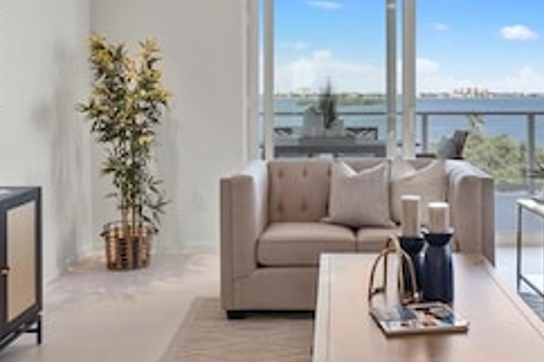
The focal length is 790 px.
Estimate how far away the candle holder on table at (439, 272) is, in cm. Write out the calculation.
Endpoints: (437, 232), (436, 302)
Physical size ~ 24.7 cm
Size in the image = sqrt((437 - 436)**2 + (302 - 232)**2) = 70 px
Depth = focal length * physical size / size in the image = 790 * 24.7 / 70 = 278.8 cm
